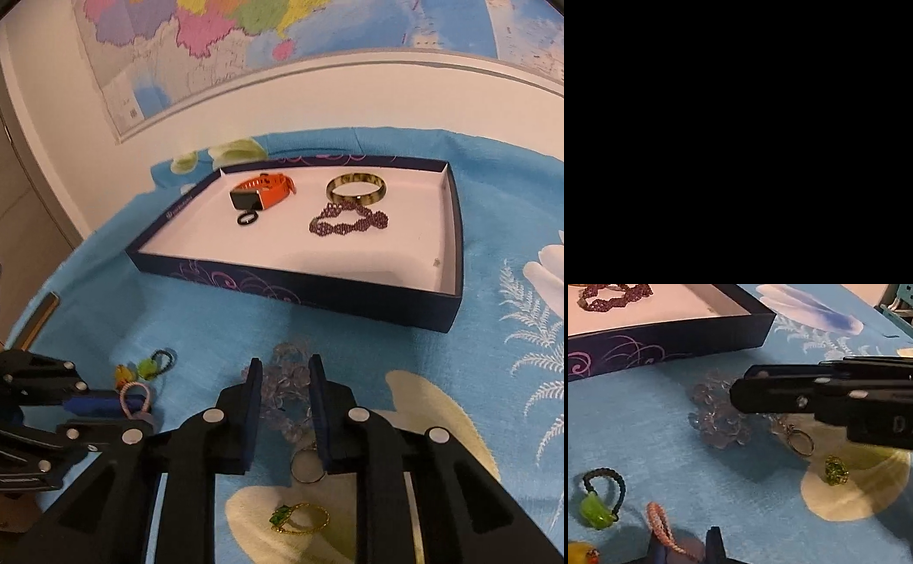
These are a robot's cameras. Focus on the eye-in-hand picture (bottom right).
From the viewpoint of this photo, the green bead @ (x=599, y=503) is 0.11 meters away.
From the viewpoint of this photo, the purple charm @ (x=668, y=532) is 0.12 meters away.
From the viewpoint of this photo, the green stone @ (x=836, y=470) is 0.19 meters away.
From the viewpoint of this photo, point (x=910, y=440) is 0.11 meters away.
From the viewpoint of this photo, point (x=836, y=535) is 0.16 meters away.
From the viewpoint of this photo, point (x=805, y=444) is 0.20 meters away.
